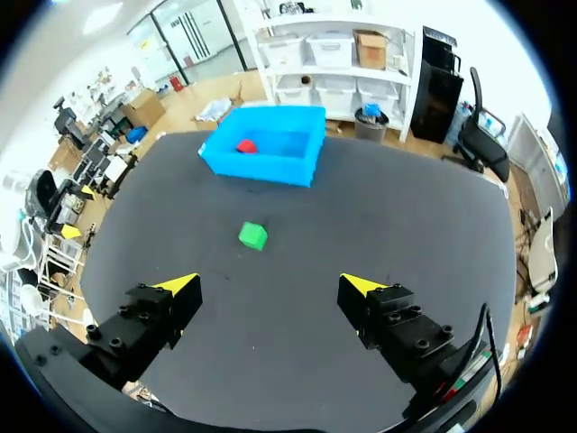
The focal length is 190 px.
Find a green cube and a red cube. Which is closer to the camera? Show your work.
Green cube: pixel (253, 234), depth: about 28.1 cm
Red cube: pixel (245, 145), depth: about 38.7 cm
Compare the depths: 28.1 < 38.7
Answer: green cube
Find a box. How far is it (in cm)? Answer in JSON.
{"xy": [302, 168], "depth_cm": 29.4}
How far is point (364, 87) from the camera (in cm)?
110.9
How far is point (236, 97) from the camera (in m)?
1.59
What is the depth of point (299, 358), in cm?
20.2
